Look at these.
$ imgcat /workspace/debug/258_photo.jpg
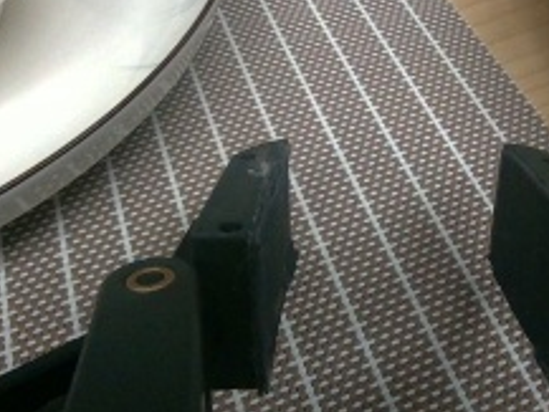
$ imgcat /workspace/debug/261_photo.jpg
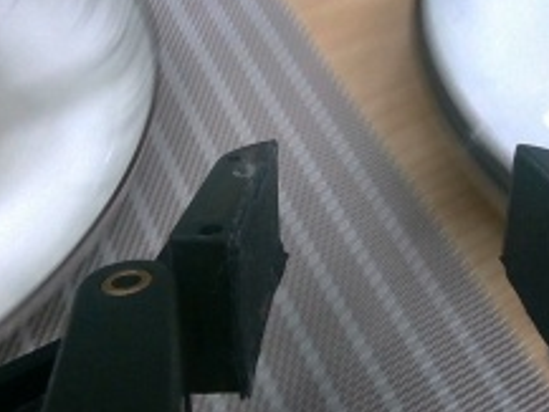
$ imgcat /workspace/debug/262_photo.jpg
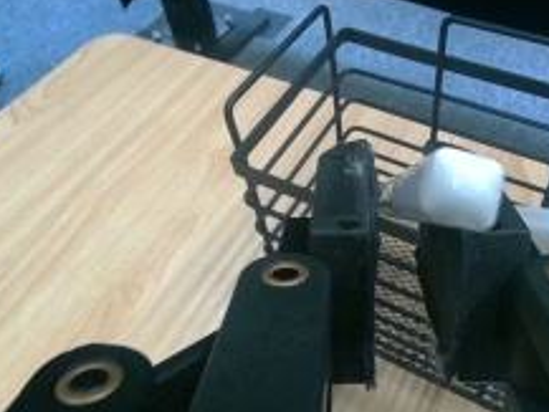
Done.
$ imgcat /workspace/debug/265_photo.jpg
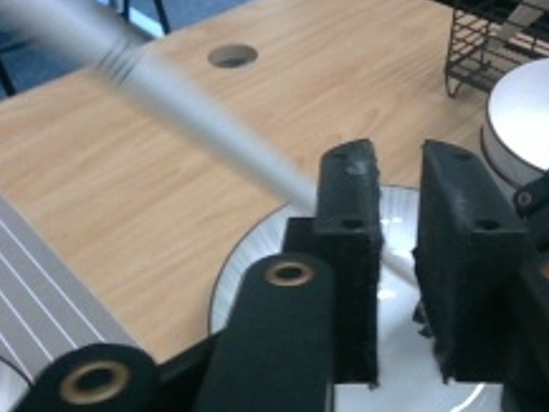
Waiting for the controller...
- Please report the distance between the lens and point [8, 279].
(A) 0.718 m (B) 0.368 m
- (B)
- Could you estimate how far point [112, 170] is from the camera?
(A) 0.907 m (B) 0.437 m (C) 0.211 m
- (B)
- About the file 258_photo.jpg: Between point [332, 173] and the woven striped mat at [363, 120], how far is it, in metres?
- 0.017 m.
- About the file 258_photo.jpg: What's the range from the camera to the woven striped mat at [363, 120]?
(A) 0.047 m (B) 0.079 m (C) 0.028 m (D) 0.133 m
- (D)
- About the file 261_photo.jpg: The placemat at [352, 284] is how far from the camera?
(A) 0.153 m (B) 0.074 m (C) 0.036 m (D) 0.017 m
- (A)
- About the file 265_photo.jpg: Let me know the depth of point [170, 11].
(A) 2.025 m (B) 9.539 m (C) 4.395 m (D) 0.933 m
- (A)
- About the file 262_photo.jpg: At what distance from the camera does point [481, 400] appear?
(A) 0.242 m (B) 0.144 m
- (A)
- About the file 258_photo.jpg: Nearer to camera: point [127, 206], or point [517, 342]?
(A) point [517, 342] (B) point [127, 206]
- (A)
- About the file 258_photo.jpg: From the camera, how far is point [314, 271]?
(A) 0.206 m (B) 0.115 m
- (B)
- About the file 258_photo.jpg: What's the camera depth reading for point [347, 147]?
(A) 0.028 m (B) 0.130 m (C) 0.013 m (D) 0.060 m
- (B)
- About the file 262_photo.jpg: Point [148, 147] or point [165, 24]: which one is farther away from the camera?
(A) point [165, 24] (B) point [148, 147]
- (A)
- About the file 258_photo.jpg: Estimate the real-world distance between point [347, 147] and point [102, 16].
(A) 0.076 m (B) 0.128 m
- (A)
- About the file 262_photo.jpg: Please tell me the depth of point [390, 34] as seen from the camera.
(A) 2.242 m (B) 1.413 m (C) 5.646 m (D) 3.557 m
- (B)
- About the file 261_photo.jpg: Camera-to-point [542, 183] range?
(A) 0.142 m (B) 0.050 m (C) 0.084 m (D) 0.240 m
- (C)
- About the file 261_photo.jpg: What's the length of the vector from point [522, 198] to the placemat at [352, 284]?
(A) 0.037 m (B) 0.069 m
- (B)
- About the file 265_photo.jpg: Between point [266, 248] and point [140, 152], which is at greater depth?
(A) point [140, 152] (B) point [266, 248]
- (A)
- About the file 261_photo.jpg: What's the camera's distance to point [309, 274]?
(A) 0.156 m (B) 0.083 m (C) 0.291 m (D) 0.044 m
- (A)
